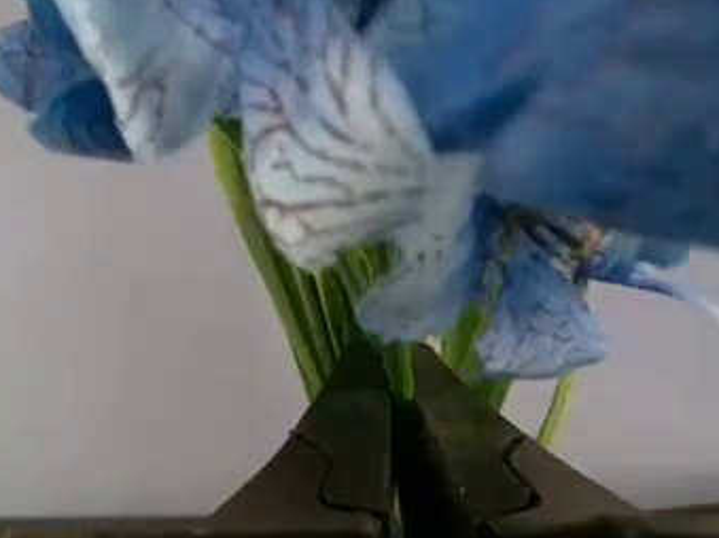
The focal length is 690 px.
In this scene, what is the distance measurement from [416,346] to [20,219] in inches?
9.87

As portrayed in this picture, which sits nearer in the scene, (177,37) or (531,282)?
(177,37)

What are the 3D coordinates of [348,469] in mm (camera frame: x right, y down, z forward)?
(-1, 20, 67)

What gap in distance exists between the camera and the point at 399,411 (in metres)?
0.086

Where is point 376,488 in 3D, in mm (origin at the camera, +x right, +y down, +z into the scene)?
(2, 21, 65)

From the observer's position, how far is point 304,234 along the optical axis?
0.249 feet

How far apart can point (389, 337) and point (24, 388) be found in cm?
25.1

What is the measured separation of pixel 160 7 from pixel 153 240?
0.781ft

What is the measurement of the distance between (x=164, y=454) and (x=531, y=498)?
0.843 ft

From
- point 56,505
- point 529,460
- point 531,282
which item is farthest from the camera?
point 56,505

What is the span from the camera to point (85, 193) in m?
0.297

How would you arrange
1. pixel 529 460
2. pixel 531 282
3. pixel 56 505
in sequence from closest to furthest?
pixel 529 460 → pixel 531 282 → pixel 56 505

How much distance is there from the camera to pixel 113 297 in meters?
0.295

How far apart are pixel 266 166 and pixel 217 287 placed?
231 mm

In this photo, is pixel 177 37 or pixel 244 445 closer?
pixel 177 37

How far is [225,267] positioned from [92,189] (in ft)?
0.225

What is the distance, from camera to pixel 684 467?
307 mm

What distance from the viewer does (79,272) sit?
29.5 cm

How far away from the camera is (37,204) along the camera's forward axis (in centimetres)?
29.5

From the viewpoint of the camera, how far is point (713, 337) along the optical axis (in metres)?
0.312

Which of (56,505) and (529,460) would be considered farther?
(56,505)

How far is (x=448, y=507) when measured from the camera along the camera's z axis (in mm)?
70

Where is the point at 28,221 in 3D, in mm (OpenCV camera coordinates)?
(-146, -21, 294)
